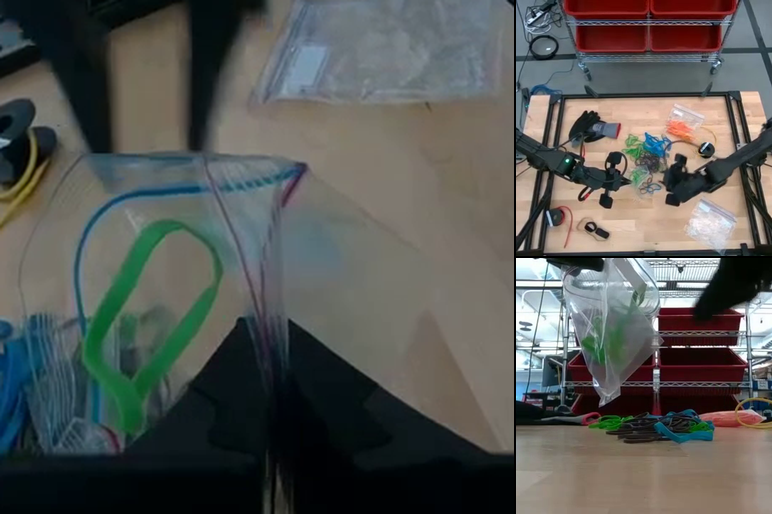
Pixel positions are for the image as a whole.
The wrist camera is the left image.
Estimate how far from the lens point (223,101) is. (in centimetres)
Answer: 44.1cm
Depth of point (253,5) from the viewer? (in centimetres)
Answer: 20.2cm
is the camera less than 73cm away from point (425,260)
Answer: yes
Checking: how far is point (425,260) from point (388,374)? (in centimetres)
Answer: 7.3cm
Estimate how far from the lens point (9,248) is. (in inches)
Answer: 16.3in
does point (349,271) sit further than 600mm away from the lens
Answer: no
